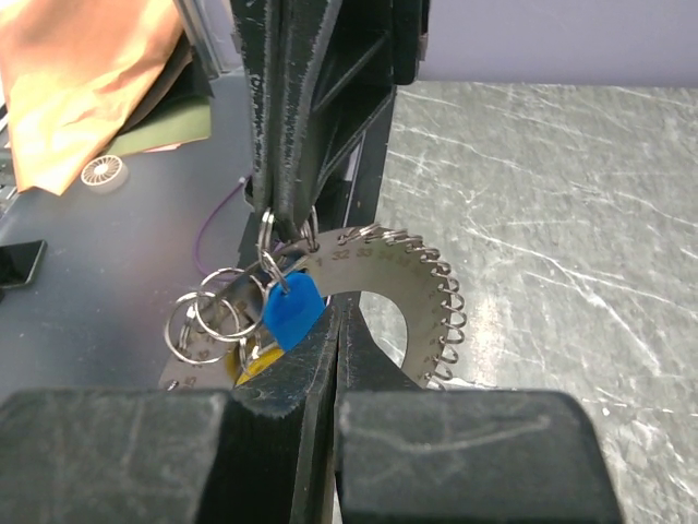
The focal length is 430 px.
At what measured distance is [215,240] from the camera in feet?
1.833

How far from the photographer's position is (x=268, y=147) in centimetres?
12.5

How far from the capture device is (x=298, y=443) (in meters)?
0.051

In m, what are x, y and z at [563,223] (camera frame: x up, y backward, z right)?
(0.046, -0.532, 0.257)

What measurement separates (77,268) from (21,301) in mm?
75

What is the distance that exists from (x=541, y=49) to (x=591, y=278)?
40.1 cm

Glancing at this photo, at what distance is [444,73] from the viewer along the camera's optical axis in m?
0.732

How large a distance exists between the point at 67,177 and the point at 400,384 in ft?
2.342

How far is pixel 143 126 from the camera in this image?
2.300 feet

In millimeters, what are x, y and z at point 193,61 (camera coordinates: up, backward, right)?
(335, -718, -276)

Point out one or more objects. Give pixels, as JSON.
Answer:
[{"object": "keyring", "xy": [371, 271]}]

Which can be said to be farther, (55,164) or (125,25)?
(125,25)

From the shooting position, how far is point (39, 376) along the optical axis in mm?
475

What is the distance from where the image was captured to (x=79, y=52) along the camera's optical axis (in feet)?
2.388

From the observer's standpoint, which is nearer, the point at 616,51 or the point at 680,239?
the point at 680,239

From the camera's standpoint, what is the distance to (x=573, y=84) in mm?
678

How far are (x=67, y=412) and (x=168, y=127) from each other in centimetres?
75.4

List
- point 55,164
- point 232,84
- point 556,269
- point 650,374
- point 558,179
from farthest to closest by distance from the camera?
1. point 232,84
2. point 55,164
3. point 558,179
4. point 556,269
5. point 650,374
